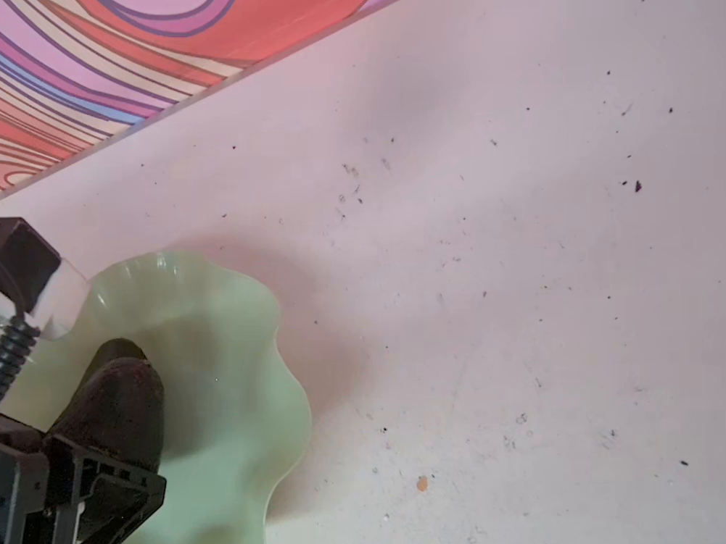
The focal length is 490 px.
How far off is point (249, 193) from whoever took this picture?
A: 0.128 m
B: 0.230 m
C: 0.414 m
-> C
How far off is point (158, 51) from whoever took this picture?
A: 0.214 m
B: 0.727 m
C: 0.322 m
D: 0.484 m
-> D
How far off is point (196, 129) from whoever took this picture?
A: 0.290 m
B: 0.469 m
-> B
